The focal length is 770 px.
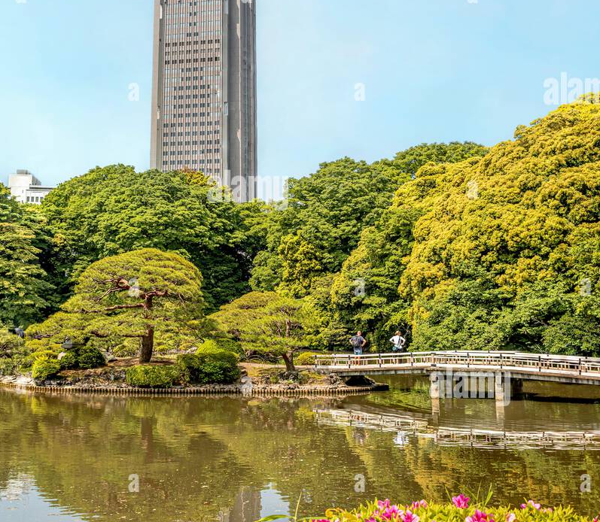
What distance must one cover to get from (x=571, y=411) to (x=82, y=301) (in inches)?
731

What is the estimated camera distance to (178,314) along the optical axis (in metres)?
30.5

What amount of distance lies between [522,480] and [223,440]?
7839 millimetres

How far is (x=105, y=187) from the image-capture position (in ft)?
148

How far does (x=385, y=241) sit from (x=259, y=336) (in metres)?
7.71

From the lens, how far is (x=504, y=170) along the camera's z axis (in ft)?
104

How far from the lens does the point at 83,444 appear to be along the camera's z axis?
19621mm

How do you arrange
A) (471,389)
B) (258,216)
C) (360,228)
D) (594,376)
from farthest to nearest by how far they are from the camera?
(258,216), (360,228), (471,389), (594,376)

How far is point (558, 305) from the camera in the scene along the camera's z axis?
27907mm

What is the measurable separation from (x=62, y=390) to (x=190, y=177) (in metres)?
43.5

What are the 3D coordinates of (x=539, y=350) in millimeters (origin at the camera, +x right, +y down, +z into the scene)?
(8693, 3258, 28994)

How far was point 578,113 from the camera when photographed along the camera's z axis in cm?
3072

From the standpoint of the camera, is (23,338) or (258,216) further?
(258,216)

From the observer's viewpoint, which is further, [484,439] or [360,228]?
[360,228]

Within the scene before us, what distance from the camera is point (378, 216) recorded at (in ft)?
125

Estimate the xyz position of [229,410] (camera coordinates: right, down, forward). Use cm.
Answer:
(-241, 506, 2631)

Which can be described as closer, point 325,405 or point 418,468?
point 418,468

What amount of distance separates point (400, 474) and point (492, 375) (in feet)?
48.6

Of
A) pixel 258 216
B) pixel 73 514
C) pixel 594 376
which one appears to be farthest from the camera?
pixel 258 216

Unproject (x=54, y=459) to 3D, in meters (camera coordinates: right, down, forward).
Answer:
(-5.63, 4.55, 17.59)

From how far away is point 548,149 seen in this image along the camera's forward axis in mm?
29891

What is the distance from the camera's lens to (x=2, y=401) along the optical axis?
87.8ft

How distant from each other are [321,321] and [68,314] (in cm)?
1046
